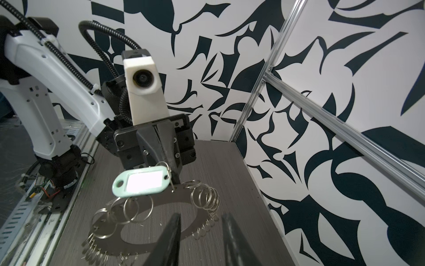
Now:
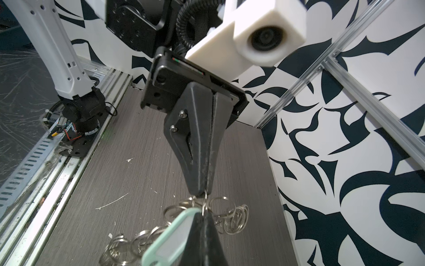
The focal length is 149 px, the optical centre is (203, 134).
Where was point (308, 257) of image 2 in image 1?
[298, 247]
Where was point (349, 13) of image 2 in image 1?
[269, 40]
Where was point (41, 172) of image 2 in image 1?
[21, 236]
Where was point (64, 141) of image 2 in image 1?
[43, 199]
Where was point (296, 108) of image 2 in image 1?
[256, 117]
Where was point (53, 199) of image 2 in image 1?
[35, 261]
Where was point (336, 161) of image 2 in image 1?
[294, 152]
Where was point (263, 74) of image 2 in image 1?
[221, 96]
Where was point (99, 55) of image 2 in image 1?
[72, 113]
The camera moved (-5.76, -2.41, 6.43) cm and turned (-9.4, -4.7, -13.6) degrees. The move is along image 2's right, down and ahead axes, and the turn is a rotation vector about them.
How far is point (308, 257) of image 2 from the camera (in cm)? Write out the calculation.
In image 1: (298, 247)
Lens distortion: small, but non-square pixels can throw off triangulation
Depth by eye ≈ 51.0 cm
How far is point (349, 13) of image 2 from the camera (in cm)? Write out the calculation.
In image 1: (269, 40)
Lens distortion: small, but non-square pixels can throw off triangulation
Depth by eye ≈ 51.3 cm
